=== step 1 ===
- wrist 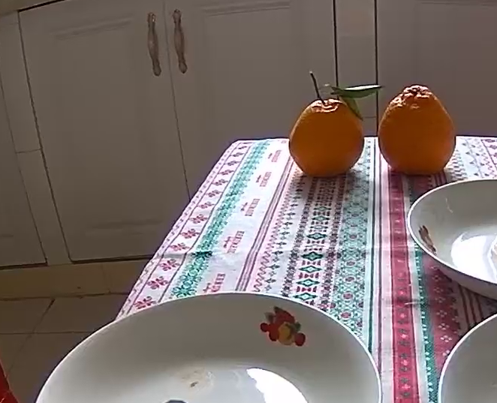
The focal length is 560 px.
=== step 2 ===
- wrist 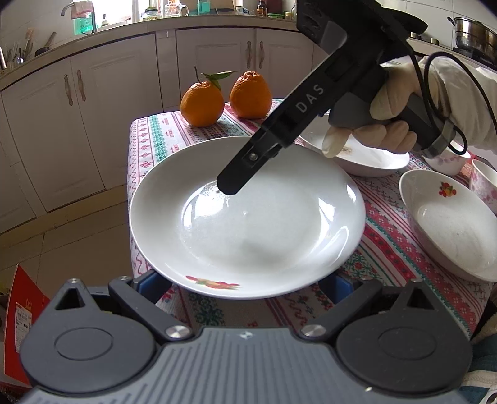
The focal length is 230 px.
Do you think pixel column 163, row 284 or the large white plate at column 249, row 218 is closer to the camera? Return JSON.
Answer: {"value": "pixel column 163, row 284"}
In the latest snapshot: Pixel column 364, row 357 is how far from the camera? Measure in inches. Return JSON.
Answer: {"value_in": 1.8}
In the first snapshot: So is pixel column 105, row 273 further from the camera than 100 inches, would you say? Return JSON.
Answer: {"value": false}
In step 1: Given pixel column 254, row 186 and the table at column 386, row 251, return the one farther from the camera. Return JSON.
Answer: {"value": "pixel column 254, row 186"}
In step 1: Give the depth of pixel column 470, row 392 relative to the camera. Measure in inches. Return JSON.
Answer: {"value_in": 9.9}
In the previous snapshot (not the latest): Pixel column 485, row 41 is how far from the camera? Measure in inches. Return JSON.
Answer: {"value_in": 44.3}
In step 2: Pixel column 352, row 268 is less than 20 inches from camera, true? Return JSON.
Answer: {"value": true}
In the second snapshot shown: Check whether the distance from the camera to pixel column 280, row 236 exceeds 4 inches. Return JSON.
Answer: {"value": true}
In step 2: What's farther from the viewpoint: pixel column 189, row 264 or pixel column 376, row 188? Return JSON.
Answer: {"value": "pixel column 376, row 188"}
